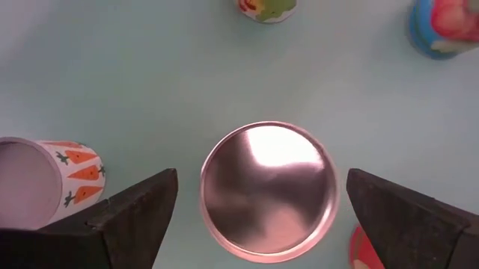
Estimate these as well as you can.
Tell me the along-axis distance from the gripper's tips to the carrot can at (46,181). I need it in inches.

1.4

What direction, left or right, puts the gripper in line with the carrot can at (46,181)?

left

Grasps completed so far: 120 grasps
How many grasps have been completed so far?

120 grasps

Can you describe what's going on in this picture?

Two dark gripper fingers reach in from the lower edge, on either side of a shiny, round metallic object. To the left is a white cylinder with orange carrot-like pictures on it, and a few colourful objects are partly visible near the other edges. Everything sits on a plain greyish surface.

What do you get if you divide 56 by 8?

7

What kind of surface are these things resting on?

A plain, smooth grey-green surface

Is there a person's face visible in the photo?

No, there isn't.

